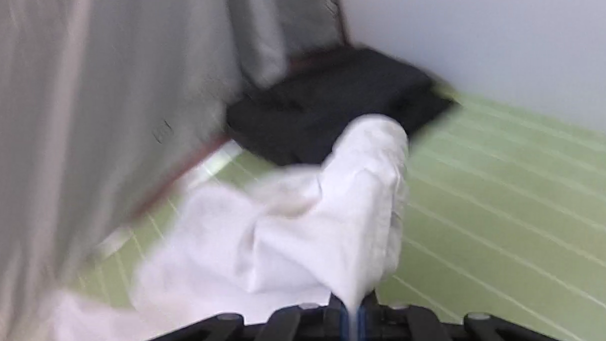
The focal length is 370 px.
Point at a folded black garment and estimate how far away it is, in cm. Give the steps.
Pixel: (338, 99)
Opposite edges: (225, 131), (431, 76)
Apparent size = √((431 - 225)² + (131 - 76)²) = 213 px
Real size ≈ 30.3 cm
Depth = focal length × real size / apparent size = 370 × 30.3 / 213 = 52.6 cm
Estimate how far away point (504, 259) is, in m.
0.314
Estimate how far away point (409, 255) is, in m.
0.345
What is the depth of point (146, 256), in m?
0.438
